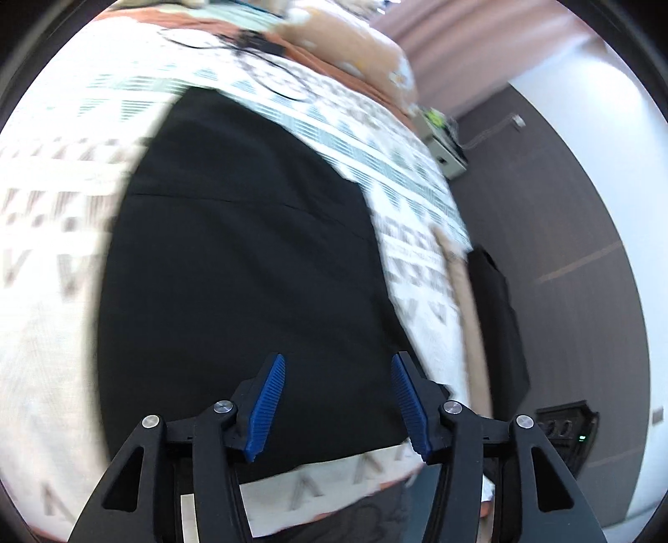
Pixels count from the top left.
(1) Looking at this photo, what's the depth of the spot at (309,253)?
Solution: about 0.267 meters
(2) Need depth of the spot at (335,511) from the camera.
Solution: about 0.181 meters
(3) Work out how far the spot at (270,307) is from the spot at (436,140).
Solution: about 1.445 meters
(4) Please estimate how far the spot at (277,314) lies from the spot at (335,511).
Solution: about 0.203 meters
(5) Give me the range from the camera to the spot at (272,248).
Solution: about 0.238 meters
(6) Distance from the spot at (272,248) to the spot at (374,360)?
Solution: about 0.158 meters
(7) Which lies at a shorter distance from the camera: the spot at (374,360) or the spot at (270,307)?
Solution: the spot at (270,307)
